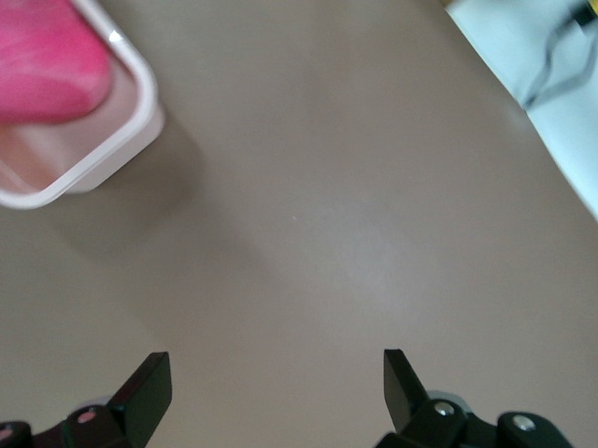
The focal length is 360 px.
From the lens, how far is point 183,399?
1.906 feet

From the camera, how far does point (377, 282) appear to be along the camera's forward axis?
595 mm

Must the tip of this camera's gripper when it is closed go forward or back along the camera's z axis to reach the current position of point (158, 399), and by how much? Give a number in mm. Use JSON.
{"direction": "back", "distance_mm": 27}

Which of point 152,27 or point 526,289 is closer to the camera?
point 152,27

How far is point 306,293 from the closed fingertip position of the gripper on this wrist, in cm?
42.8

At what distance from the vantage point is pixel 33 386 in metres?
0.56

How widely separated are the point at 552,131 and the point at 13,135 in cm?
84.4

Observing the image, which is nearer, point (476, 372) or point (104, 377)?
point (104, 377)

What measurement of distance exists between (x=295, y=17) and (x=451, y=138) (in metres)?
0.32

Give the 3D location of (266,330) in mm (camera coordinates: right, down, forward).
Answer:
(-56, 171, 586)

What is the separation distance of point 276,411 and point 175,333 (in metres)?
0.21

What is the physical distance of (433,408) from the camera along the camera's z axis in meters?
0.10

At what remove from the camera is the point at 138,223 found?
56.7 centimetres

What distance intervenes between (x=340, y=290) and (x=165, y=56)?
0.46 metres

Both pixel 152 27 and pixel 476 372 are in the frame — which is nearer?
pixel 152 27

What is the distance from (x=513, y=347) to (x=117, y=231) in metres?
0.69

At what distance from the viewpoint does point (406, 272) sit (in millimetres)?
598

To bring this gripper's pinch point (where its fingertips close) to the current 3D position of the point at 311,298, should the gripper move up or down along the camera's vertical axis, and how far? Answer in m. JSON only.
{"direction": "down", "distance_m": 0.059}

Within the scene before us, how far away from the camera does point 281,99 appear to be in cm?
57.5

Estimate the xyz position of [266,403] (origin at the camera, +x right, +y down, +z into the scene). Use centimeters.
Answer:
(-5.7, 29.3, 59.0)

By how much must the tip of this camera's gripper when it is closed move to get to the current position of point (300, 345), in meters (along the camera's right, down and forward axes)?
(0.009, 0.137, 0.427)

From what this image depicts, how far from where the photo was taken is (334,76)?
22.81 inches

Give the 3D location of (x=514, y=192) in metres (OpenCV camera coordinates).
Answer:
(0.359, -0.055, 0.605)

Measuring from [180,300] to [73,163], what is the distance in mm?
267

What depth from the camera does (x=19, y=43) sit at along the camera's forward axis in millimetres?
421
